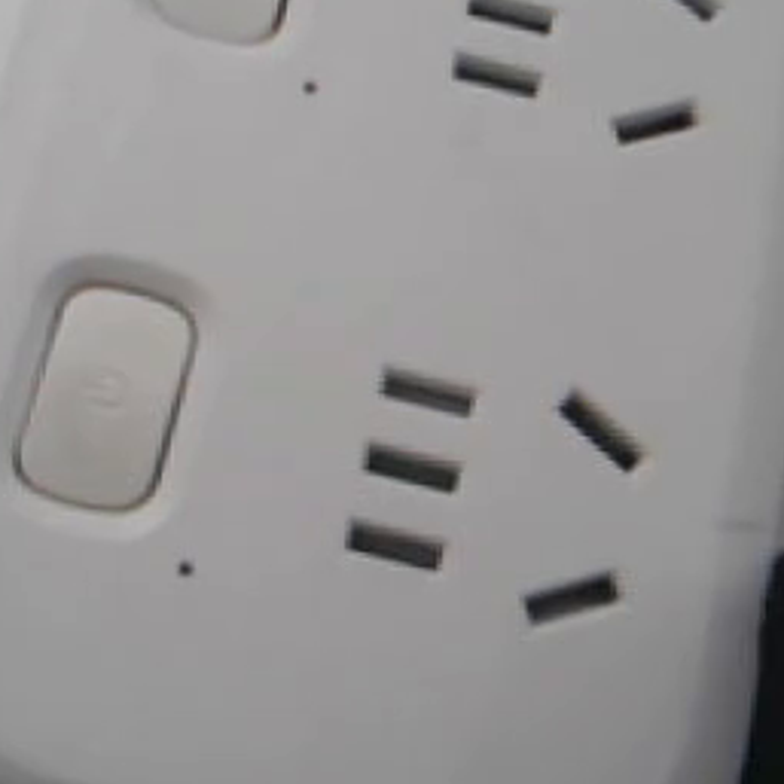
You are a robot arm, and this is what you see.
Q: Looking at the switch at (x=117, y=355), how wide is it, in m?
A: About 0.01 metres
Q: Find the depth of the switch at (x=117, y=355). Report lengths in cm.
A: About 11 centimetres
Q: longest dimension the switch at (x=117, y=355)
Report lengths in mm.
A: About 16 millimetres
